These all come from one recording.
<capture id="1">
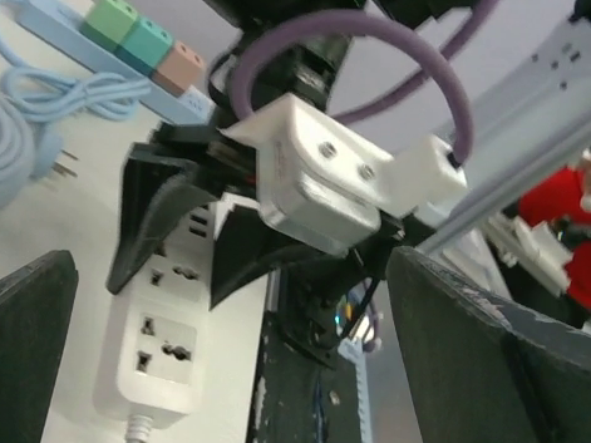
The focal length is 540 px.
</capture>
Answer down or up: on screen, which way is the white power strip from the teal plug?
Down.
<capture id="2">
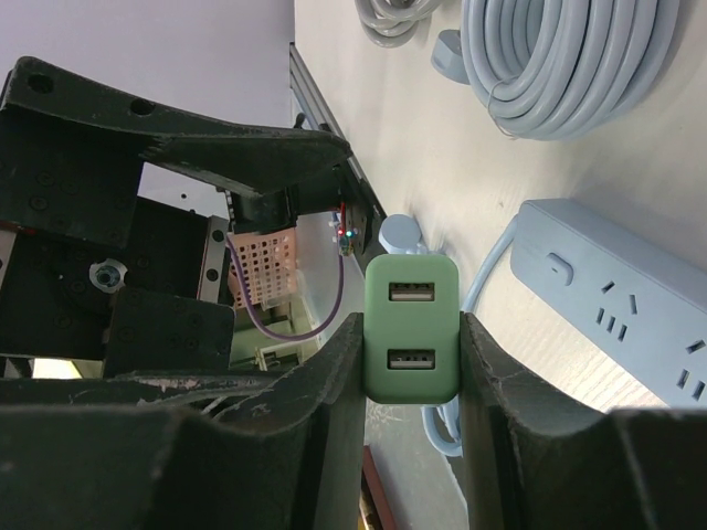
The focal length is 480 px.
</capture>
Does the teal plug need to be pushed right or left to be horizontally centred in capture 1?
Right.
